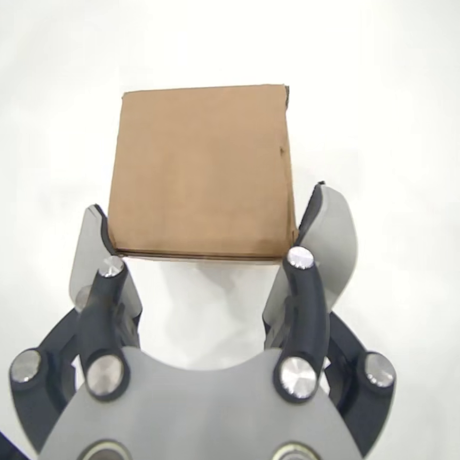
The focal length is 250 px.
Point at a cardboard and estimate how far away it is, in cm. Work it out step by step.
Position in the image: (203, 178)
Edge pixels: (112, 180), (290, 171)
Span in the image = sqrt((290 - 112)^2 + (180 - 171)^2) = 178 px
Actual span: about 7.9 cm
Depth = focal length * actual span / span in the image = 250 * 7.9 / 178 = 11.1 cm
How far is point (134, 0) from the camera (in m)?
0.250
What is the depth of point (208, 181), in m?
0.109
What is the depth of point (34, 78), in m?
0.252
